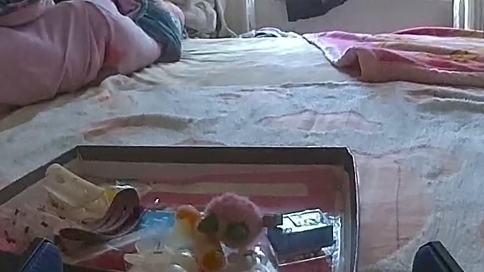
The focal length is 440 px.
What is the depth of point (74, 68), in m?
0.930
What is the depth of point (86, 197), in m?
0.346
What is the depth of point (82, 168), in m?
0.476
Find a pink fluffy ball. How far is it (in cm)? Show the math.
Location: (239, 217)
Endpoints: (222, 193), (250, 244)
Apparent size = sqrt((250 - 222)**2 + (244 - 193)**2) = 58 px
Physical size ~ 3.9 cm
Distance from the camera = focal length * physical size / apparent size = 440 * 3.9 / 58 = 29.6 cm
